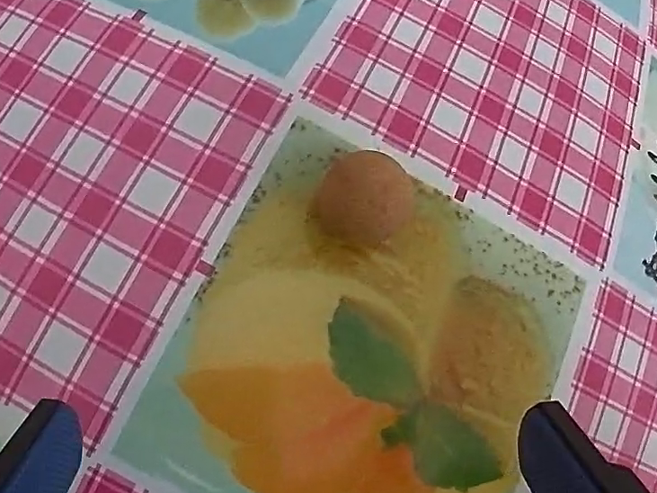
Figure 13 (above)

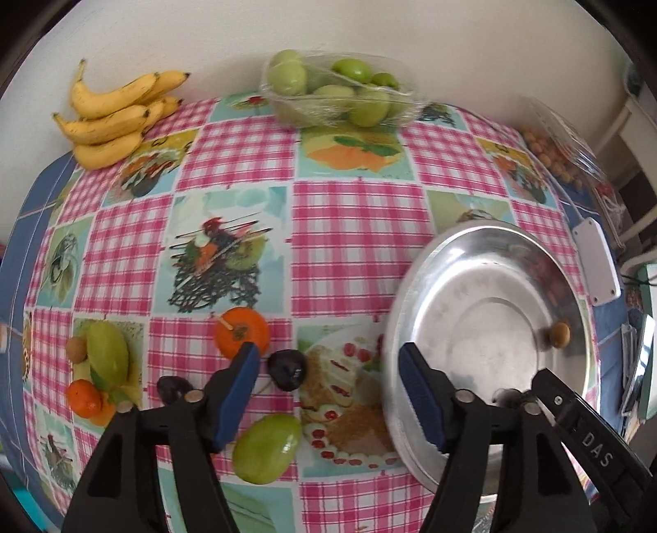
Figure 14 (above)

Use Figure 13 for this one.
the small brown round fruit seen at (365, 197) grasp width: 3 centimetres
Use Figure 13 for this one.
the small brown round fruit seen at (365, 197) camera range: 15 centimetres
